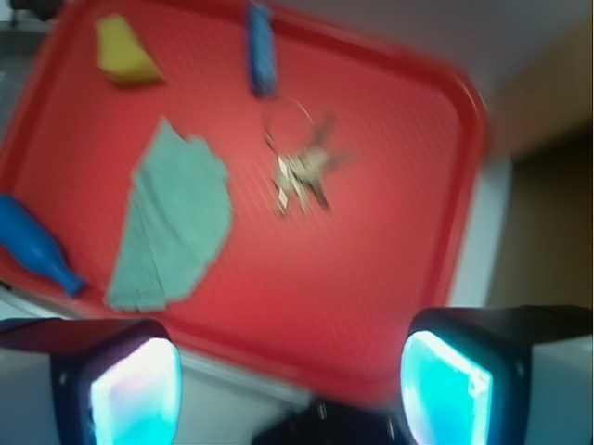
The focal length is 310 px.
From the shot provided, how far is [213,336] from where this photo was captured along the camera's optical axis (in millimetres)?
266

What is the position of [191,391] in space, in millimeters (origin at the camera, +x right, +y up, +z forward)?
(-81, -147, 267)

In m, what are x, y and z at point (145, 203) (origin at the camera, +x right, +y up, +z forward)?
(-0.125, 0.022, 0.277)

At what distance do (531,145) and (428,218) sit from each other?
0.105 metres

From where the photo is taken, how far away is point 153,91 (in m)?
0.285

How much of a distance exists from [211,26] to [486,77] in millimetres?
278

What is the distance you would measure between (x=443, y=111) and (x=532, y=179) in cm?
10.6

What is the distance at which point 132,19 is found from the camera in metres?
0.290

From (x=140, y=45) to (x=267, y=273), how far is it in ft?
0.787

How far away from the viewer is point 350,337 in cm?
27.5

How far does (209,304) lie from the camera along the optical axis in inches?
10.75

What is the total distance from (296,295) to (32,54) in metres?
0.364

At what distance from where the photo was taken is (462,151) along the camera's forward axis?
11.45 inches

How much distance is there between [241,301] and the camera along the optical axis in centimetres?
27.4

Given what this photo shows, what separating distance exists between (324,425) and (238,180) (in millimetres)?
229

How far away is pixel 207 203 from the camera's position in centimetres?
27.9

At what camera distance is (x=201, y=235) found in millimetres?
277

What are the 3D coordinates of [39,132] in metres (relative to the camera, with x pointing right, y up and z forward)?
(-0.233, 0.091, 0.275)
